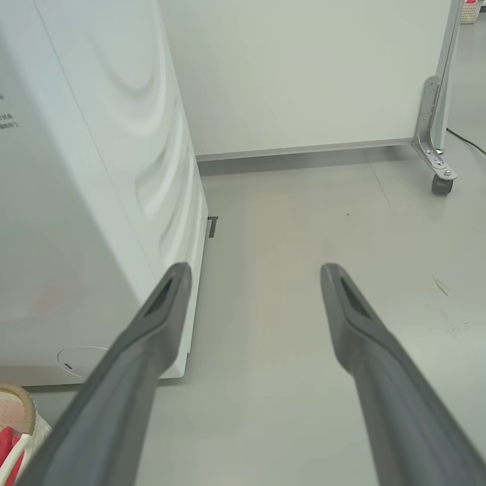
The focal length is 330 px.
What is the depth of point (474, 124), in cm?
100.6
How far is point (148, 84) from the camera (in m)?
0.42
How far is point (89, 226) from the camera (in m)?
0.28
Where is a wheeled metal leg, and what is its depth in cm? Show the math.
Location: (445, 174)
Edges: (423, 93), (440, 194)
Apparent size = sqrt((440 - 423)^2 + (194 - 93)^2) = 102 px
Physical size ≈ 24.7 cm
Depth = focal length * physical size / apparent size = 330 * 24.7 / 102 = 79.9 cm
